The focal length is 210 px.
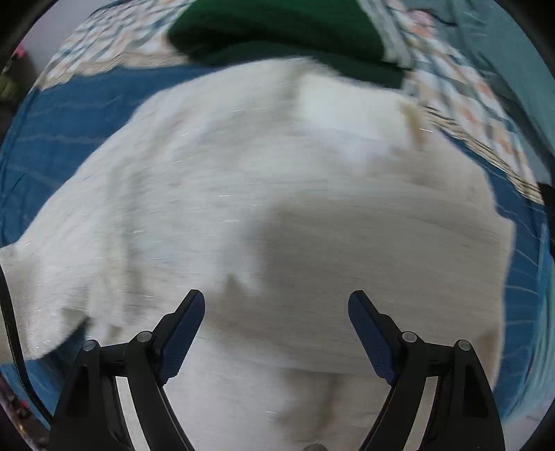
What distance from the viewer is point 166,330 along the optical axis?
0.074m

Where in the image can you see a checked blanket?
(457,97)

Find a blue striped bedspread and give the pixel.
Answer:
[69, 115]

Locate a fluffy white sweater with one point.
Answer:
(277, 194)

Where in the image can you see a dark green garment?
(277, 31)
